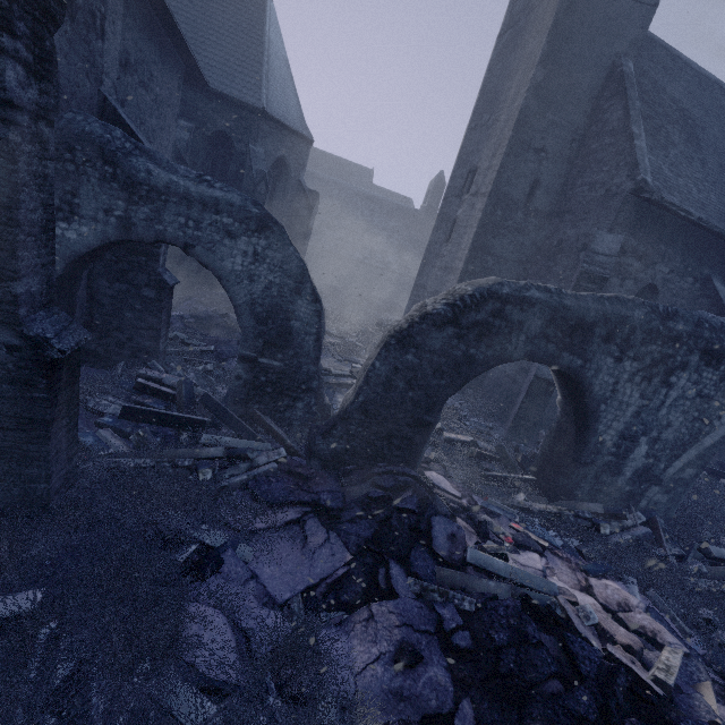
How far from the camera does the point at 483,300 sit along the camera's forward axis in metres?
5.51

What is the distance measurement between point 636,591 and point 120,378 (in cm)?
941

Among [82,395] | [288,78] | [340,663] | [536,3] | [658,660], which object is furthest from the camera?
[288,78]

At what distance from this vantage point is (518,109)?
34.5 feet

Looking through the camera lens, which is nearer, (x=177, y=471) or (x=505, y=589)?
(x=505, y=589)

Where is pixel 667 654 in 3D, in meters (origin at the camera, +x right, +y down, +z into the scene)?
(3.81, 3.64, 4.52)

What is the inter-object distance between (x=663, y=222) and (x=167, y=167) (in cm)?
1216

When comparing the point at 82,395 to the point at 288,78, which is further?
the point at 288,78

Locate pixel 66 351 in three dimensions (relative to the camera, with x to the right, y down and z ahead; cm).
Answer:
(-278, -10, 340)

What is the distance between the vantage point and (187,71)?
11.4 metres

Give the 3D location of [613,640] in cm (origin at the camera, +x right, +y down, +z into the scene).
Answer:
(306, 340, 443)

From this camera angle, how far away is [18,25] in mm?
2625

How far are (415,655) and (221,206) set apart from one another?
20.3 ft

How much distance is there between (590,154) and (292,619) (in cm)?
1361

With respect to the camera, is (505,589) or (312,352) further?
(312,352)

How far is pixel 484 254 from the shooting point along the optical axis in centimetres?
1166

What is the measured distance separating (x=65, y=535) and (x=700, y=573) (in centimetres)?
971

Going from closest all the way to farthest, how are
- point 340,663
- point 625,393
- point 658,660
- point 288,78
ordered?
1. point 340,663
2. point 658,660
3. point 625,393
4. point 288,78

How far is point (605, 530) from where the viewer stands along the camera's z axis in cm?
656

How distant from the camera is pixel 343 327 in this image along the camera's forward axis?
1717cm

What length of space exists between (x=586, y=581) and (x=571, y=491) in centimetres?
183

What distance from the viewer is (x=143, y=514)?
4234mm

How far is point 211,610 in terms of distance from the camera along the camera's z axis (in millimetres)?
3395
